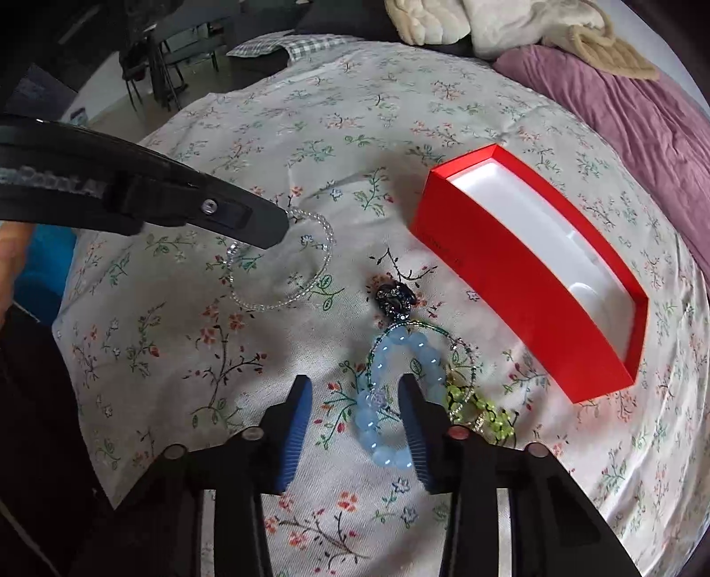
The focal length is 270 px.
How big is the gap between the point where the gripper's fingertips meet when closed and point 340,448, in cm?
3.5

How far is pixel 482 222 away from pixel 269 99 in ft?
1.25

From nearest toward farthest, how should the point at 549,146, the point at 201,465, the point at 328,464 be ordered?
the point at 201,465, the point at 328,464, the point at 549,146

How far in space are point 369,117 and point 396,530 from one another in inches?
14.50

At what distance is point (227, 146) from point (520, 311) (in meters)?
0.31

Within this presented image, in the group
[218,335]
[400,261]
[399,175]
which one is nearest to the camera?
[218,335]

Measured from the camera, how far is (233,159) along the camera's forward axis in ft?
0.71

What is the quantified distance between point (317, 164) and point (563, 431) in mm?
278

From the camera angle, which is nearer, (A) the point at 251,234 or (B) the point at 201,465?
(B) the point at 201,465

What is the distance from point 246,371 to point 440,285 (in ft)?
0.42

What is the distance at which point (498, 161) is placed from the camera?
174mm

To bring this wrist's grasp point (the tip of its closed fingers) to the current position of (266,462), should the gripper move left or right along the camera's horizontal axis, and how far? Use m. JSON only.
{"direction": "left", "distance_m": 0.028}

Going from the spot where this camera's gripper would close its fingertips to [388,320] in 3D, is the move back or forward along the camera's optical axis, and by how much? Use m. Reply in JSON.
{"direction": "forward", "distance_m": 0.031}

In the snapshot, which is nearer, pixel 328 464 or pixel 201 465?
pixel 201 465

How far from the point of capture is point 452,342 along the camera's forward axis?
15.5cm

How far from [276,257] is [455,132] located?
0.24m

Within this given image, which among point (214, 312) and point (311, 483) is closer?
point (311, 483)

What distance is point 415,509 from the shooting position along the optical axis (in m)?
0.12

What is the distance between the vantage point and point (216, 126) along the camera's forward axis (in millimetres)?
260

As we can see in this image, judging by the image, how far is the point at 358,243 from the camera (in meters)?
0.18

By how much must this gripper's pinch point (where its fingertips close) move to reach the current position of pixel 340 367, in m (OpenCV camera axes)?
(-0.010, -0.006, 0.019)

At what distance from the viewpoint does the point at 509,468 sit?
6.3 centimetres

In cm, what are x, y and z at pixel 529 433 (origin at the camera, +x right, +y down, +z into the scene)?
(10.5, 7.3, 12.9)

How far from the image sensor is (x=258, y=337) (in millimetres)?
148

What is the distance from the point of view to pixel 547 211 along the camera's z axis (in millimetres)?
160

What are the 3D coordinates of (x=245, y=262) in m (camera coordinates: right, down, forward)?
(-0.074, -0.034, 0.170)

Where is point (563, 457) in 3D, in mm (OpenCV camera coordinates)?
(134, 94, 120)
